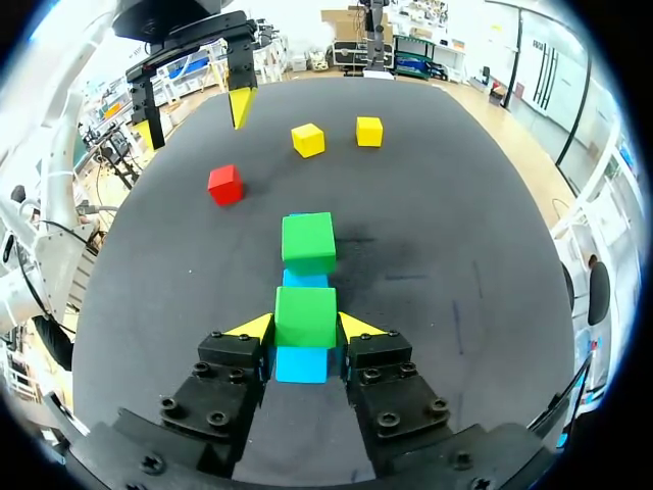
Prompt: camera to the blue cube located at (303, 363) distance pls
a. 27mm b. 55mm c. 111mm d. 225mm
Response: c

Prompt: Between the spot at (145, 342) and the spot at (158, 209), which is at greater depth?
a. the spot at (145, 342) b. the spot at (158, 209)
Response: b

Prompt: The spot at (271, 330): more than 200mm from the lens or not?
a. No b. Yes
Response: a

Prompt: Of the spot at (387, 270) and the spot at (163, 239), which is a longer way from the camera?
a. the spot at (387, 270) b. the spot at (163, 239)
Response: b

